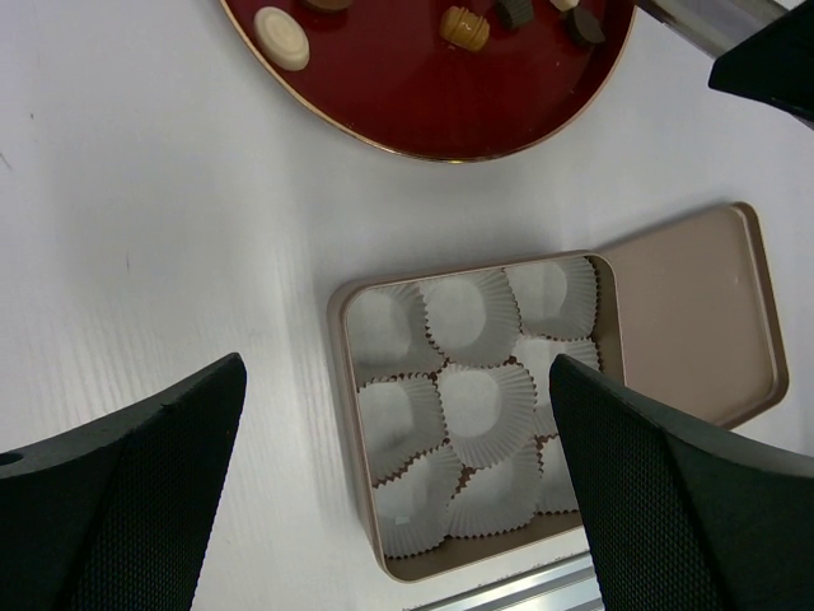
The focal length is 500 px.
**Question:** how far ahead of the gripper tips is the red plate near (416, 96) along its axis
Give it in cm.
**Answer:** Roughly 23.8 centimetres.

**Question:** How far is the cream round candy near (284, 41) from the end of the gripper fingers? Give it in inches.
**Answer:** Roughly 9.4 inches.

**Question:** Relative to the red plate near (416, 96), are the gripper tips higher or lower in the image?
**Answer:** Lower.

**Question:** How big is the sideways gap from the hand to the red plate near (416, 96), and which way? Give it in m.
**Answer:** 0.011 metres right.

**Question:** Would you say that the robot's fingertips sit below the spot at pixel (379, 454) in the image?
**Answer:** No.

